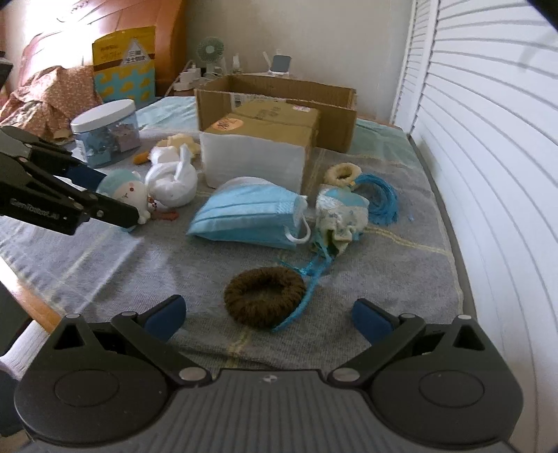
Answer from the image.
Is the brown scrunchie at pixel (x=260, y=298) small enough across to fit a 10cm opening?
yes

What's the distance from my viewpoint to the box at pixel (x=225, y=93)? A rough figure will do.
31cm.

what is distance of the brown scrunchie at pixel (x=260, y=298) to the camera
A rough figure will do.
15cm from the camera.

